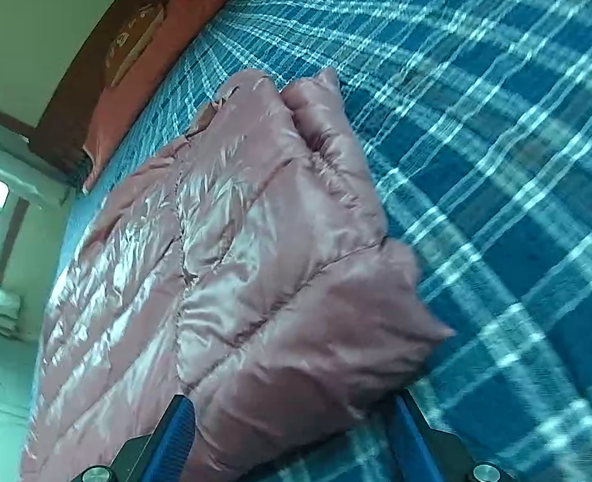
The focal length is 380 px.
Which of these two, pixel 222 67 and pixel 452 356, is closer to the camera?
pixel 452 356

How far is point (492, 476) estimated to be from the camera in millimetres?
63

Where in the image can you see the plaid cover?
(562,203)

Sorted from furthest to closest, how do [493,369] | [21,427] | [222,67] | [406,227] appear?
[21,427], [222,67], [406,227], [493,369]

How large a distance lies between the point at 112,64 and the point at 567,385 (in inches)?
64.86

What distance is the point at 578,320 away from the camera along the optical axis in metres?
0.09

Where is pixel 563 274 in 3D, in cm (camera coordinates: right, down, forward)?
(8.7, 0.7, 10.1)

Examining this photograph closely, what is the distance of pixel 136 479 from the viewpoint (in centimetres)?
6.5

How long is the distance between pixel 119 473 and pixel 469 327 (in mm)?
116

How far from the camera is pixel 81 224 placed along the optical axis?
1.07 m

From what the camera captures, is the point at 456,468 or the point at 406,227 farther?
the point at 406,227

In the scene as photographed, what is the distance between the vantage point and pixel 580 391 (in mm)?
80

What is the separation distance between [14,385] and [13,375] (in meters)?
0.07

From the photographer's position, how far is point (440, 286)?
0.13 meters

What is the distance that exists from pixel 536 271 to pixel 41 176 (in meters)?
2.00

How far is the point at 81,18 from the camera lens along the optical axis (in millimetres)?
1335

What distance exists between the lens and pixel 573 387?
0.08 metres

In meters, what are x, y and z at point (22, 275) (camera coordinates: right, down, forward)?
(-1.677, 0.135, 1.879)
